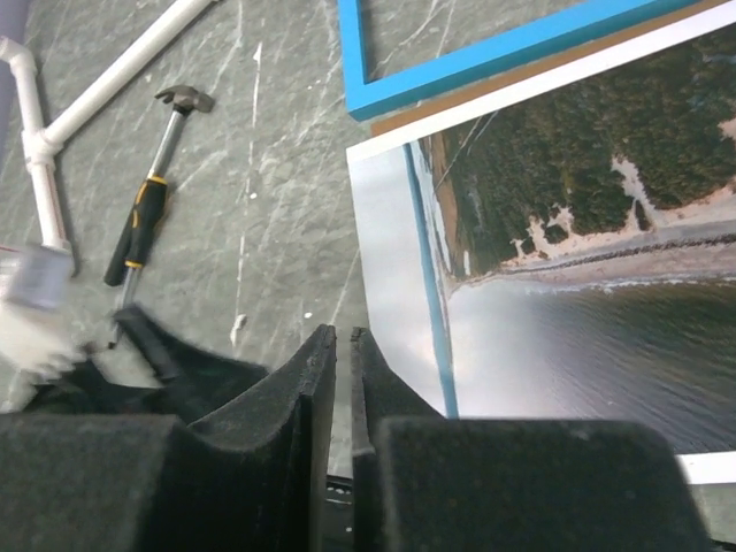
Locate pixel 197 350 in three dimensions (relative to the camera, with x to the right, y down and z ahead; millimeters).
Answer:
(-107, 46, 310)

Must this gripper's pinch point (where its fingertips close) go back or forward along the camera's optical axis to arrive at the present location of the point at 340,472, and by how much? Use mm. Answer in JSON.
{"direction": "back", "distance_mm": 105}

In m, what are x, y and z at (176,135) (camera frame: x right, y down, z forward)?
(-0.222, -0.163, 0.570)

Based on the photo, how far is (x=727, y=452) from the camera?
0.979 ft

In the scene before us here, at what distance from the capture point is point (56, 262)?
0.966 ft

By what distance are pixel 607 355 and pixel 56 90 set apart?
2.606 ft

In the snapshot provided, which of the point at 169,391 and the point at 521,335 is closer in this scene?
the point at 169,391

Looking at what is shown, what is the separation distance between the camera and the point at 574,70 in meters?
0.38

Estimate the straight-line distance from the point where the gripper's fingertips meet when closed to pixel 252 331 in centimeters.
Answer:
34.6

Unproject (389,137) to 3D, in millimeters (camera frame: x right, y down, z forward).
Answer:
(18, -122, 439)

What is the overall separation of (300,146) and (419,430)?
0.48 m

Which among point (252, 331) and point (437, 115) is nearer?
point (437, 115)

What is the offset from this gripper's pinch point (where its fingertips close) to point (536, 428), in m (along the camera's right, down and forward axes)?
(0.019, -0.008, -0.116)

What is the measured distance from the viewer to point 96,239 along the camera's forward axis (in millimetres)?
616

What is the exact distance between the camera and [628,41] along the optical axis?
0.36 metres

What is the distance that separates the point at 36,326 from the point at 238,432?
257 mm

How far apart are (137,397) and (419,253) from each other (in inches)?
9.13

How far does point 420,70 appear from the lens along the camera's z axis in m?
0.42

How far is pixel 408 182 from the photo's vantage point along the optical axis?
423mm

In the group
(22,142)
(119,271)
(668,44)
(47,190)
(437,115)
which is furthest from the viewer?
(22,142)

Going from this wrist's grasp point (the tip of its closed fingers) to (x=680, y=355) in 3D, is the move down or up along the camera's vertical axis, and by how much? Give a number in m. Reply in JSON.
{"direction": "down", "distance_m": 0.033}

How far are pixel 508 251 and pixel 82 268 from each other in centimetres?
52.3

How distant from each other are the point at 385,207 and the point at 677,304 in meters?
0.23

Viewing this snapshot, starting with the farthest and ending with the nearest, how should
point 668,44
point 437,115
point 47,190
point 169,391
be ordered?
point 47,190 → point 437,115 → point 668,44 → point 169,391

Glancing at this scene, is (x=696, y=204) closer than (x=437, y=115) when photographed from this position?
Yes

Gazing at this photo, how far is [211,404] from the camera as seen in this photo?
0.966ft

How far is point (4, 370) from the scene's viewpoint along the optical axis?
26.06 inches
